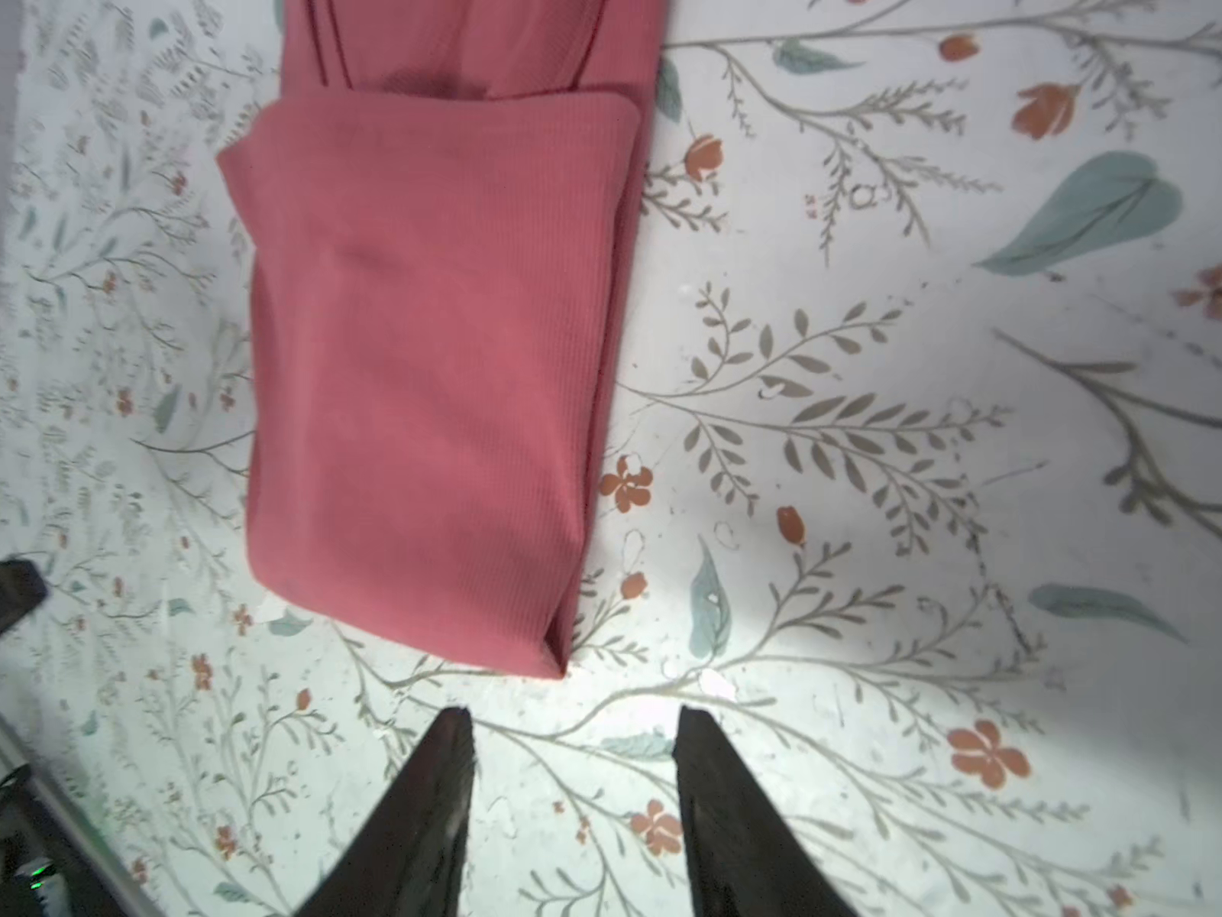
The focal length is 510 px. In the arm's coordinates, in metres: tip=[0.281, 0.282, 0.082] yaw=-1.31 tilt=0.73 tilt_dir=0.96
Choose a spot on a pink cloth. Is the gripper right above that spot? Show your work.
Pink cloth: pixel (434, 179)
Going straight down, the gripper lands at: (681, 644)
Error right in the image ≈ -0.066 m
Error up in the image ≈ 0.133 m
Image right, in the arm's axes = (cos(yaw), sin(yaw)) = (cos(-1.31), sin(-1.31)) = (0.258, -0.966)
Image up, in the arm's axes = (-sin(yaw), cos(yaw)) = (0.966, 0.258)
Move = error right × image right + error up × image up = -0.066 × (0.258, -0.966) + 0.133 × (0.966, 0.258) = (0.111, 0.098) m
Goal = tip + move = (0.281, 0.282) + (0.111, 0.098) = (0.392, 0.380) m
Length of the move = √(0.111² + 0.098²) = 0.148 m
Lined up (within 0.02 m)? 0.148 ≥ 0.02, so no
